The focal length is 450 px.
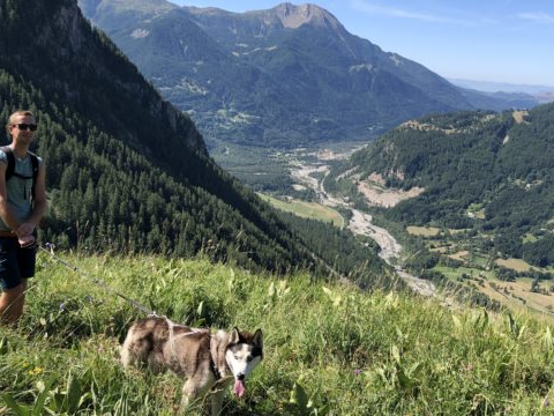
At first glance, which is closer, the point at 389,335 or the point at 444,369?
the point at 444,369

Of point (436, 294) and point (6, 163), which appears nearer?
point (6, 163)

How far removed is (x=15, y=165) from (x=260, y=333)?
439 centimetres

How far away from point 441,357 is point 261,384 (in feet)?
8.49

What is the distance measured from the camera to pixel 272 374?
6188mm

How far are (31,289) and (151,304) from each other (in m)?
1.98

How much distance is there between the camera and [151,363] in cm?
570

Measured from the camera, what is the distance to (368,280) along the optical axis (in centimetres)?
1080

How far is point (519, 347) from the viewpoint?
6.58 metres

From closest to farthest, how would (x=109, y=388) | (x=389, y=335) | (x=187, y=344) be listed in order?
1. (x=109, y=388)
2. (x=187, y=344)
3. (x=389, y=335)

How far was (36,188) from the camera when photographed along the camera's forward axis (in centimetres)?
692

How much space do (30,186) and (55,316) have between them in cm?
202

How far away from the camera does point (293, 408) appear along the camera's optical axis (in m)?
5.60

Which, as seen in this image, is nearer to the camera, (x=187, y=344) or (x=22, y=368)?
(x=22, y=368)

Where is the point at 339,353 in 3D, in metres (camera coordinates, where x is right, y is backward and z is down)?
(0.97, -7.03, 2.25)

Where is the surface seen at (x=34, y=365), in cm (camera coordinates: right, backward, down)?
(-263, -480, 170)

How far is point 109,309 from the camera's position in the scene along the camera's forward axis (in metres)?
7.28

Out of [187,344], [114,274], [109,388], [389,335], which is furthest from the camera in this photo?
[114,274]

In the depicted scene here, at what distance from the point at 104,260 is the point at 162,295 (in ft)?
8.45

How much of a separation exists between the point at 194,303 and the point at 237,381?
332 centimetres

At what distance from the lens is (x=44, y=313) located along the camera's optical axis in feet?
22.4

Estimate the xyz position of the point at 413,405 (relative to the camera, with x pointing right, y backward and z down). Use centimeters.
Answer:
(162, -542, 234)

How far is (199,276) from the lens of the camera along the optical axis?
10401mm
